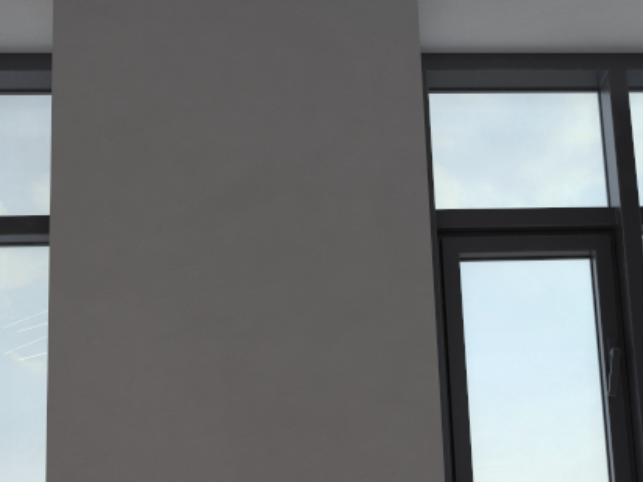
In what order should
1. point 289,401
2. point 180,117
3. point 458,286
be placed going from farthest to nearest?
1. point 458,286
2. point 180,117
3. point 289,401

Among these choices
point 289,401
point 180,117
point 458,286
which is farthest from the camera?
point 458,286

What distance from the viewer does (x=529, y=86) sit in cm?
441

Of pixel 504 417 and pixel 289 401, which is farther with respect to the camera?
pixel 504 417

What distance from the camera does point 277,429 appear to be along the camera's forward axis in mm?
3567

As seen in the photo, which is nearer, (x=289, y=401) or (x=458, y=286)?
(x=289, y=401)

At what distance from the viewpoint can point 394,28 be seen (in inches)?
156

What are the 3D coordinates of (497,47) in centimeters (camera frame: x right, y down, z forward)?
(54, -59, 429)

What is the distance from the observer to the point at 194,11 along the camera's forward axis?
13.0ft

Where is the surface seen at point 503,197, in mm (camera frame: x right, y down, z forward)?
(564, -137, 4293)

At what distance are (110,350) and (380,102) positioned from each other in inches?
39.4

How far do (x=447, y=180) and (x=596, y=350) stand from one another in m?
0.70

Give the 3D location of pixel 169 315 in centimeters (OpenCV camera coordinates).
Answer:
(-39, 20, 366)

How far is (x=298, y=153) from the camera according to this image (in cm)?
382

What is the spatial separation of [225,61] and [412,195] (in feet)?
2.09

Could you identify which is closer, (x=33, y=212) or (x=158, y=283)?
(x=158, y=283)

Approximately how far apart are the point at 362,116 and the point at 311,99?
15cm

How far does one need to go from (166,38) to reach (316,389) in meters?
1.07

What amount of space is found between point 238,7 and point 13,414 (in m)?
1.32

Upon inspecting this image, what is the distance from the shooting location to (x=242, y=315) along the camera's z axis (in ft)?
12.0

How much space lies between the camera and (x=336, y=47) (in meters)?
3.93

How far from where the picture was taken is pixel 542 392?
13.4 ft

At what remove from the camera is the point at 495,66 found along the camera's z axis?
14.1 ft
